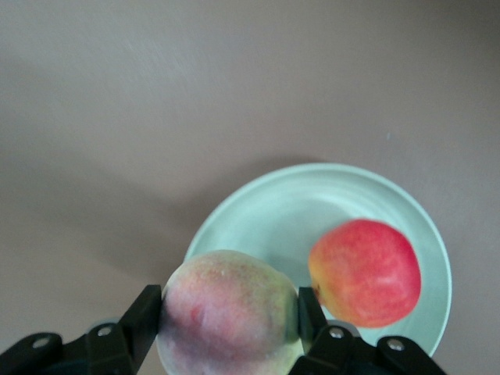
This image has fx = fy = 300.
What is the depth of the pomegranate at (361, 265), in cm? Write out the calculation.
Actual size ≈ 7.6 cm
Edges: (341, 225), (391, 323)
Size in pixels = √((391 - 341)² + (323 - 225)²) = 110 px
Distance = focal length · actual size / size in pixels = 300 · 7.6 / 110 = 20.7 cm
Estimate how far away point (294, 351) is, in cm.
14.0
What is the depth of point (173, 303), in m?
0.146
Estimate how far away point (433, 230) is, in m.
0.247
